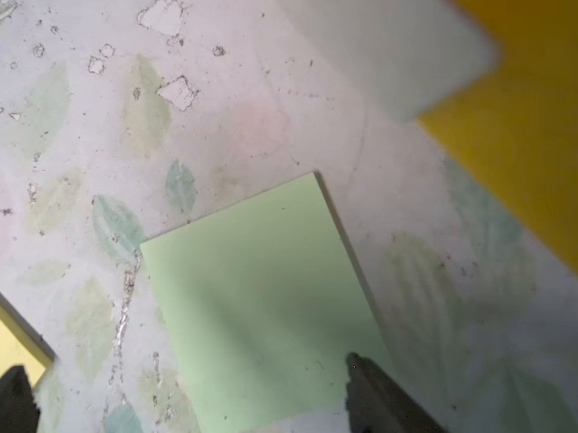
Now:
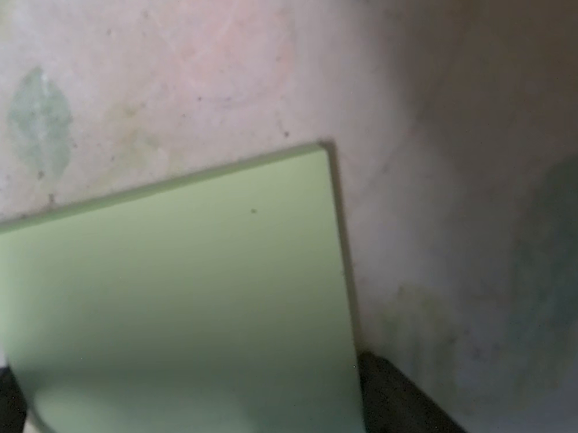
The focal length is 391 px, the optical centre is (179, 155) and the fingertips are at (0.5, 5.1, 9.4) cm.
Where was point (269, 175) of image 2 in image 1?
[290, 186]
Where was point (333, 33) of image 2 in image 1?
[305, 113]
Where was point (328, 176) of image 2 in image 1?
[317, 184]
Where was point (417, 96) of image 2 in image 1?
[357, 130]
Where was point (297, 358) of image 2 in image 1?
[331, 301]
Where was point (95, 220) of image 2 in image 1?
[211, 226]
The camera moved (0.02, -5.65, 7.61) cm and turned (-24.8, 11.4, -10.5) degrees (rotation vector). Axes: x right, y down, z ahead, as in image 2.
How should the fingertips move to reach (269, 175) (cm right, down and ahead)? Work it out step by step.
In image 1: (290, 186)
Lens distortion: small
Without the rotation = (290, 186) rotated by (24.8, -11.4, 10.5) degrees = (221, 27)
Shift in y = 27 - 175 = -148 px
Pixels from centre = 27 - 155 = -128 px
Depth = (focal length * move down - pixels from centre * move ahead) / shift = (391 * (-5.65) - (-128) * 7.61) / (-148) = (-2209.15 - (-974.08)) / (-148) = -1235.07 / (-148) = 8.3 cm
Right of the camera = (x - centre x) * depth / focal length = (269 - 179) * 8.3 / 391 = 1.9 cm
Down from the camera = (y - centre y) * depth / focal length = (175 - 155) * 8.3 / 391 = 0.4 cm
From the fingertips = (right, down, depth) - fingertips = (1.9, 0.4, 8.3) - (0.5, 5.1, 9.4) = (1.4, -4.7, -1.1) cm
Between the fingers? no
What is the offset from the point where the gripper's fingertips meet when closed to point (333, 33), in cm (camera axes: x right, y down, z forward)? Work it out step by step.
In image 1: (305, 113)
Lens distortion: small
Without the rotation = (305, 113) rotated by (24.8, -11.4, 10.5) degrees = (257, -51)
Shift in y = -51 - 33 = -84 px
Pixels from centre = -51 - 155 = -206 px
Depth = (focal length * move down - pixels from centre * move ahead) / shift = (391 * (-5.65) - (-206) * 7.61) / (-84) = (-2209.15 - (-1567.66)) / (-84) = -641.49 / (-84) = 7.6 cm
Right of the camera: about 3.0 cm
Down from the camera: about -2.2 cm
From the fingertips = (right, down, depth) - fingertips = (3.0, -2.2, 7.6) - (0.5, 5.1, 9.4) = (2.5, -7.3, -1.8) cm
Between the fingers? no
